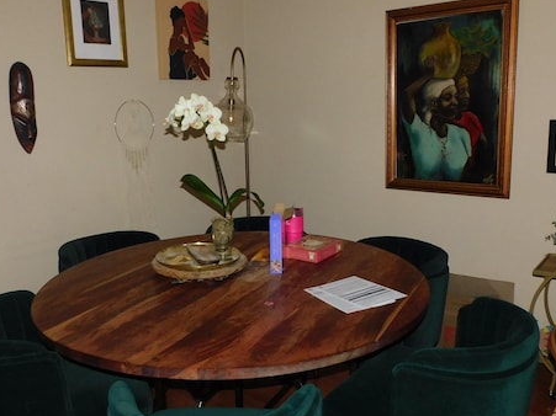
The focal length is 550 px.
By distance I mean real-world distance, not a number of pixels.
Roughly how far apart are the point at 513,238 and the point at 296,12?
206cm

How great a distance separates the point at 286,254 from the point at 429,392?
3.44 feet

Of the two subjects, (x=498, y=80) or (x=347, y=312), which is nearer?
(x=347, y=312)

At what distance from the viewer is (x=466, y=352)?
1.52 metres

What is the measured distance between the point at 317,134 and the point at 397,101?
25.3 inches

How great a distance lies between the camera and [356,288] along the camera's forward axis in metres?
2.03

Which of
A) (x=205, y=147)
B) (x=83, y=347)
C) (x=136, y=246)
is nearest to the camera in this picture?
(x=83, y=347)

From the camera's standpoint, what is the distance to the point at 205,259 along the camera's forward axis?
225cm

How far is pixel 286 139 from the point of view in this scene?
159 inches

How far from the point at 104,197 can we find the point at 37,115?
24.8 inches

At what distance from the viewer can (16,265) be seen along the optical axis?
2.95 meters

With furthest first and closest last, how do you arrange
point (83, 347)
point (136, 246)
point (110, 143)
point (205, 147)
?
point (205, 147), point (110, 143), point (136, 246), point (83, 347)

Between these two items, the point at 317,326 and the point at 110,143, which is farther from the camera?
the point at 110,143

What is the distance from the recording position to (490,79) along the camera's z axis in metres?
3.10

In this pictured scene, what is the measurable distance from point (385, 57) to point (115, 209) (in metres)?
1.94

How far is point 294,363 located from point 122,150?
2.30 metres

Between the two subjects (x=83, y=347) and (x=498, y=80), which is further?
(x=498, y=80)

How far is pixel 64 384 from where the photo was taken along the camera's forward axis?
1.67 m

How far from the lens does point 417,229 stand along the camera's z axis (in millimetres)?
3529

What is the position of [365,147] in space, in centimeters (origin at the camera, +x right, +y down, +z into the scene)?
(58, -40, 365)

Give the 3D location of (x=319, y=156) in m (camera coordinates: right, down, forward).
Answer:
(0.29, -0.36, 3.88)

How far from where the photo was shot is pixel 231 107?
3464 millimetres

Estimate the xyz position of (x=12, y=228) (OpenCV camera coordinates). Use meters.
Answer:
(-1.42, 0.11, 2.90)
